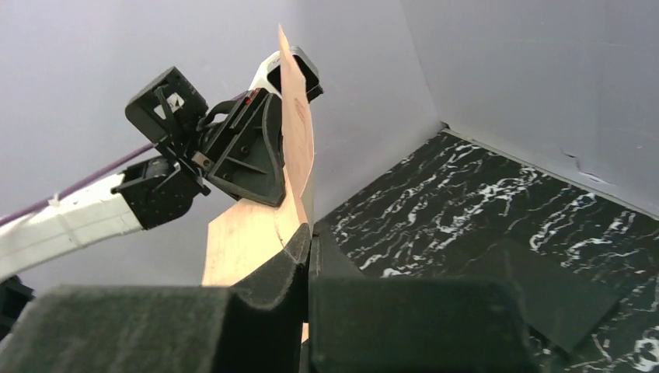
Judging by eye, pixel [479, 66] is 26 inches from the camera.
From the viewpoint of this photo, pixel [392, 155] is 34 inches away.
Seen from the camera, pixel [164, 123] lies at a depth of 13 inches.
